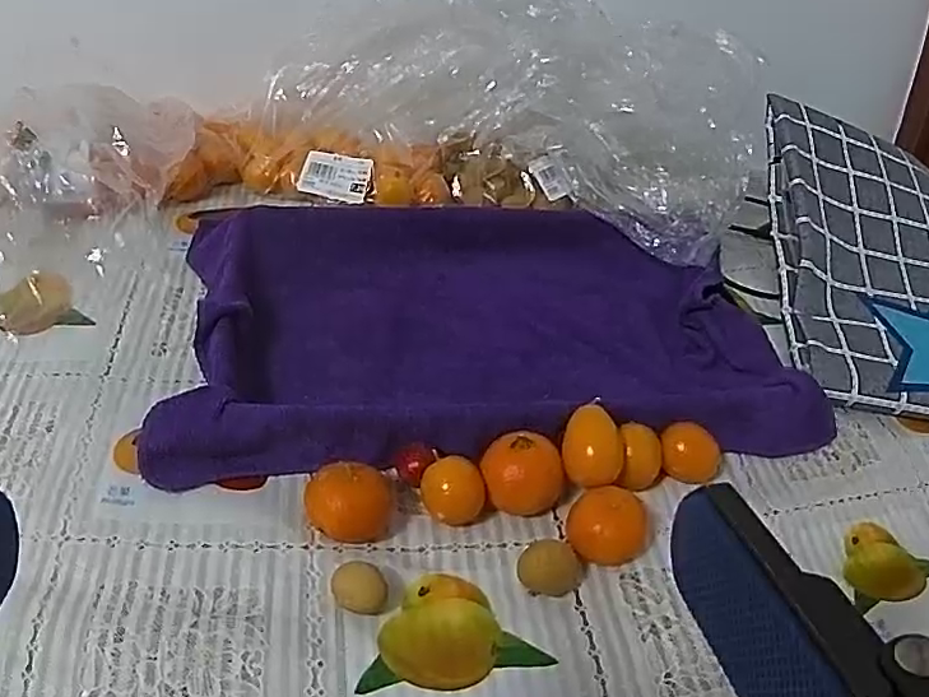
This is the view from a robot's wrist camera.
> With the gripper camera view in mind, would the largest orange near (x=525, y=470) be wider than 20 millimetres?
Yes.
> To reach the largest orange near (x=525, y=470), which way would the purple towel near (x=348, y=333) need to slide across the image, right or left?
Right.
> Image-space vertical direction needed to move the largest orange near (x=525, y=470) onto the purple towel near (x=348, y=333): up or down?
Up.
